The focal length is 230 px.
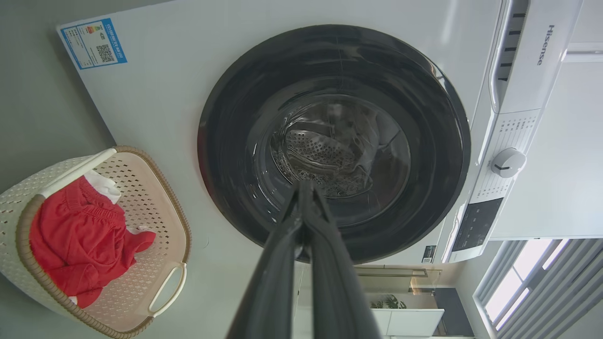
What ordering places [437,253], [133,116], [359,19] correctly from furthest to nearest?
[437,253], [133,116], [359,19]

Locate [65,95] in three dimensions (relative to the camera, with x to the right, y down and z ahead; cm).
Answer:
(-45.2, -16.5, 40.8)

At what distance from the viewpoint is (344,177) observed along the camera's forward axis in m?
0.511

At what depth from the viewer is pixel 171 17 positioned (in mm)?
344

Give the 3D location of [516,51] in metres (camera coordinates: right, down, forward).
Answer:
(0.322, -0.197, 0.326)

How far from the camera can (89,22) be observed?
354mm

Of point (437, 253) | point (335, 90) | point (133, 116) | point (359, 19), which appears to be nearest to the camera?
point (359, 19)

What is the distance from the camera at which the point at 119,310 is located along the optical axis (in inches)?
15.94

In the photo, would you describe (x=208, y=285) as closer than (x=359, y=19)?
No

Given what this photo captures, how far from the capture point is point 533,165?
0.458m

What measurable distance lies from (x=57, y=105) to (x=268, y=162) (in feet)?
1.325

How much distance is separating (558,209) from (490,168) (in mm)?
263

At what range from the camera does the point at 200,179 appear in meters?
0.492

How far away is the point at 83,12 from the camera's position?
351mm

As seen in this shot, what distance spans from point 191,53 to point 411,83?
35.1 cm

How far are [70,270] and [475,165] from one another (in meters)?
0.742

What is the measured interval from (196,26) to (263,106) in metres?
0.157

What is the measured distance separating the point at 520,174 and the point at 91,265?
0.853m

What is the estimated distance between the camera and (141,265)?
49.0 cm

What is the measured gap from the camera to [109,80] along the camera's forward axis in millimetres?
401

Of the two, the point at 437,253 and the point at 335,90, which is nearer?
the point at 335,90

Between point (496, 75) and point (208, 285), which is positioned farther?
point (208, 285)

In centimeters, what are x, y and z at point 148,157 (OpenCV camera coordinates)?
(-28.7, -4.4, 41.8)
